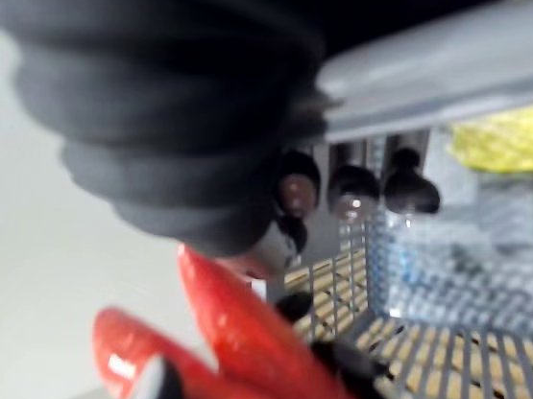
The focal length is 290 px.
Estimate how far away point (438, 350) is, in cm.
26.5
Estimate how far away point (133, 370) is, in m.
0.092
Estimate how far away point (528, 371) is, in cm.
22.3
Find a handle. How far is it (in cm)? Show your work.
Pixel: (462, 60)
Edge pixels: (462, 14), (480, 113)
Size in pixels = sqrt((480 - 462)^2 + (113 - 14)^2) = 101 px
Actual size ≈ 1.7 cm
Distance = focal length * actual size / size in pixels = 290 * 1.7 / 101 = 4.9 cm
